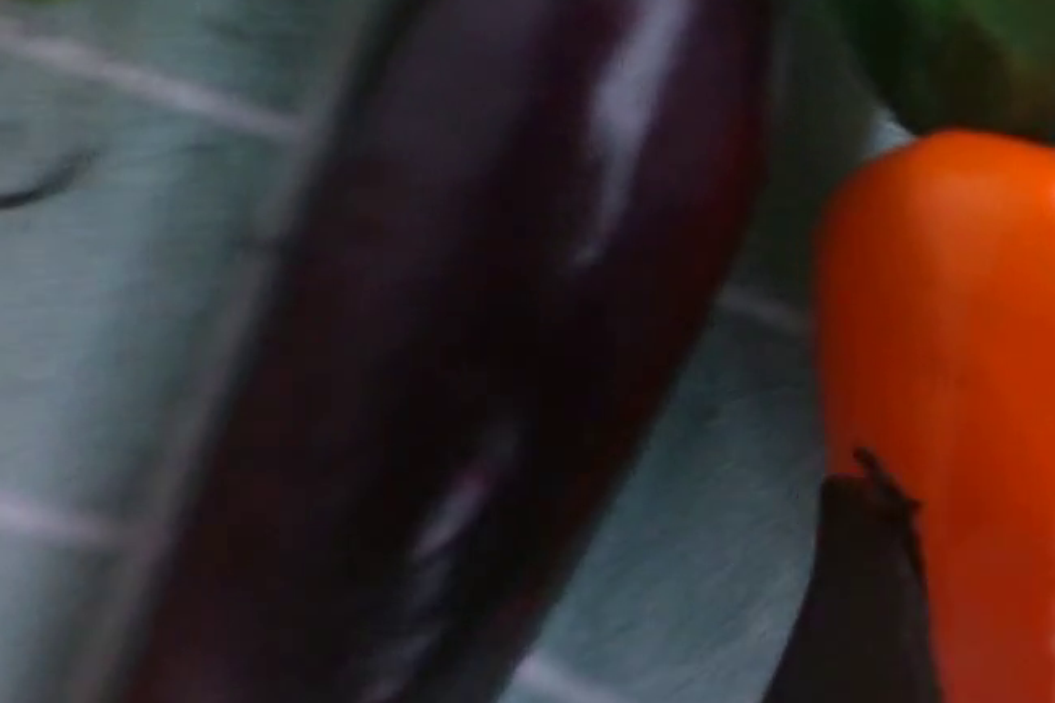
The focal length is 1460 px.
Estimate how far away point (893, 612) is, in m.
0.091
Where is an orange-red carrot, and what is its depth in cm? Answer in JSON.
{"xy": [1036, 396], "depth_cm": 12.3}
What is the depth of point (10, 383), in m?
0.161
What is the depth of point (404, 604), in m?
0.132
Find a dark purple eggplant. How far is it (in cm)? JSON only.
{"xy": [499, 263], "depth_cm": 13.0}
